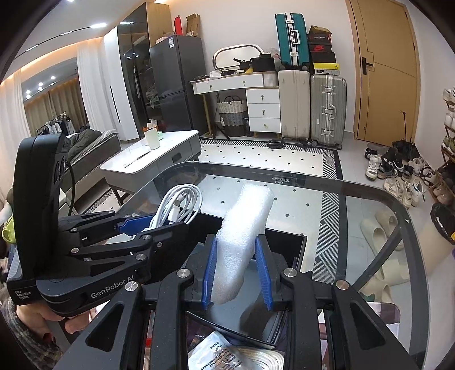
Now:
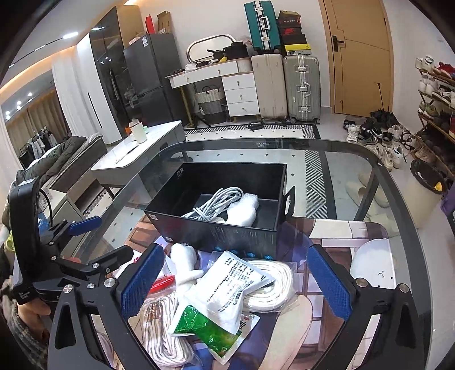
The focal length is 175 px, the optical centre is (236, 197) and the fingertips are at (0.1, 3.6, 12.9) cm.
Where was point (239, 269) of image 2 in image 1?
[225, 358]
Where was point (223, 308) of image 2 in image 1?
out of view
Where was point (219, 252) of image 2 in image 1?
[208, 329]
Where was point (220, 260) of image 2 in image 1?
[206, 343]
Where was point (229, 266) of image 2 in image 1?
[215, 353]
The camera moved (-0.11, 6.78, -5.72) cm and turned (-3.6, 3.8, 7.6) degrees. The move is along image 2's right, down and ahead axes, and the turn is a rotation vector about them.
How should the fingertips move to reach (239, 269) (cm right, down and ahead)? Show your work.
In image 1: (225, 358)
Lens distortion: too large to triangulate
Depth ≈ 17.9 cm
Right of the camera ≈ 0.3 cm
Down from the camera ≈ 7.8 cm
Offset = (right, down, depth) − fingertips = (0.3, 7.8, 17.9) − (0.1, 3.6, 12.9) = (0.2, 4.2, 5.0) cm
Is that point where the fingertips would close? no
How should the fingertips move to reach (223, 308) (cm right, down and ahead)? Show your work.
In image 1: out of view, so can't triangulate
Depth ≈ 14.6 cm
Right of the camera ≈ -1.2 cm
Down from the camera ≈ 10.9 cm
Offset = (right, down, depth) − fingertips = (-1.2, 10.9, 14.6) − (0.1, 3.6, 12.9) = (-1.3, 7.3, 1.7) cm
Is that point where the fingertips would close? no
